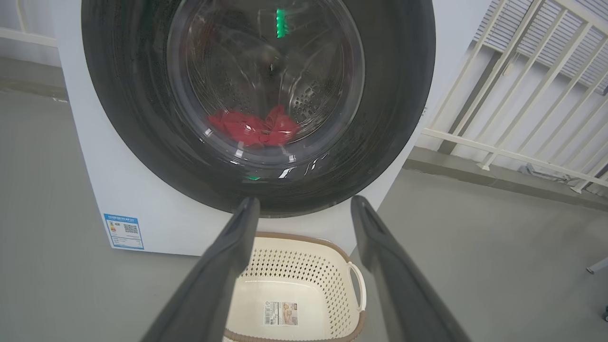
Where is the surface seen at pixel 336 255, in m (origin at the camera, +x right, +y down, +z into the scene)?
(0.078, 0.175, 0.568)

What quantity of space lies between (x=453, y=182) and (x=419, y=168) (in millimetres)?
250

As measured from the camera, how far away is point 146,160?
0.38 meters

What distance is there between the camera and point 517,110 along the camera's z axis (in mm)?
1431

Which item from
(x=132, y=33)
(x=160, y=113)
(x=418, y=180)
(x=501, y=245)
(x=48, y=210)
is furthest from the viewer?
(x=418, y=180)

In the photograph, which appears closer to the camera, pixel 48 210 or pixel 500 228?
pixel 48 210

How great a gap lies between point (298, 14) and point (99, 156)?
42.0cm

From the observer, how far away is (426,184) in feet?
4.50

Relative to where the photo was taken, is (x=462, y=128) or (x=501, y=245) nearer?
(x=501, y=245)

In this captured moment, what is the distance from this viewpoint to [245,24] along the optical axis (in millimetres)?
373

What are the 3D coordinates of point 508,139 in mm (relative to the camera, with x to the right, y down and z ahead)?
(1365, -301, 1499)

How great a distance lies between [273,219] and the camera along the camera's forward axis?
1.748 feet

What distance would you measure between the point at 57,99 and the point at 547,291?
2.30 m

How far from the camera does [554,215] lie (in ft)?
4.86

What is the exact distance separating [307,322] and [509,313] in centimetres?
69.6

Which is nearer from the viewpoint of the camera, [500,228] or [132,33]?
[132,33]

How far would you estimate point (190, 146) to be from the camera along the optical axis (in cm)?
39.8

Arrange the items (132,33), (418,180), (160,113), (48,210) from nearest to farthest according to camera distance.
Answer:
(132,33)
(160,113)
(48,210)
(418,180)

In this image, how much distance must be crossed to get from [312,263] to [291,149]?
30.6 centimetres

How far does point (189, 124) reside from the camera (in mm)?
399

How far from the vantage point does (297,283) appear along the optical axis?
61.9 cm

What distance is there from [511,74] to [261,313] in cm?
181.6

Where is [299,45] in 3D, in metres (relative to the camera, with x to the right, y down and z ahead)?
(-0.009, -0.241, 0.396)
